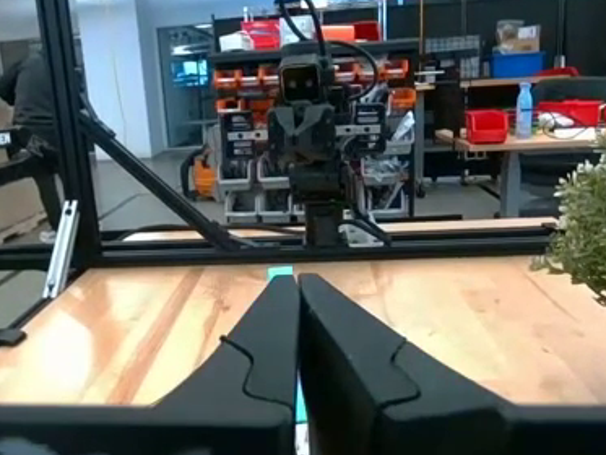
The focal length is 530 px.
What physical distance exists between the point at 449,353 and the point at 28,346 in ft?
1.386

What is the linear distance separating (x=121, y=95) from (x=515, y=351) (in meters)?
4.795

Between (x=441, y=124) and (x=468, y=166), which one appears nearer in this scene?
(x=441, y=124)

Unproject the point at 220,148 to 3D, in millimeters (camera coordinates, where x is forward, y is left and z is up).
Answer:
(2237, 359, 339)

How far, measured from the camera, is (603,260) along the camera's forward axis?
375 millimetres

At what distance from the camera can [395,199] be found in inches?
91.52

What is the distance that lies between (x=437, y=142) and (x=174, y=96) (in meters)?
2.949

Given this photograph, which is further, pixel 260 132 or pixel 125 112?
pixel 125 112

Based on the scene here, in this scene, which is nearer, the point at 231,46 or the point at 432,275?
the point at 432,275

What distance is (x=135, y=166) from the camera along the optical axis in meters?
0.727

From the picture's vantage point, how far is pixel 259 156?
7.013 ft

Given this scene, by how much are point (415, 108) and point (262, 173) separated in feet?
2.107

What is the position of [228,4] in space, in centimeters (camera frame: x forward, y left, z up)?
(438.2, 64.0, 190.8)

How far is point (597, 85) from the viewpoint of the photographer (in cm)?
262.5

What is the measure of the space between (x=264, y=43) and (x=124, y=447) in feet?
7.362

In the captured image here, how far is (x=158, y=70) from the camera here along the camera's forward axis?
466.4cm

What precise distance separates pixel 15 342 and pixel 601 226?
0.545 m

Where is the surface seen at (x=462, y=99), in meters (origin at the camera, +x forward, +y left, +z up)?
(2.387, -0.692, 0.563)

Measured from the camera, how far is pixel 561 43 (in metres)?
3.635

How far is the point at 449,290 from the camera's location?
646mm

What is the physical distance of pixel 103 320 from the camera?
1.930 ft

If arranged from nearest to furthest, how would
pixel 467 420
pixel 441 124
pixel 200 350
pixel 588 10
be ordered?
1. pixel 467 420
2. pixel 200 350
3. pixel 441 124
4. pixel 588 10

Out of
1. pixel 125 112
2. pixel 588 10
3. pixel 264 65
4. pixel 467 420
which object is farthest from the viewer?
pixel 125 112
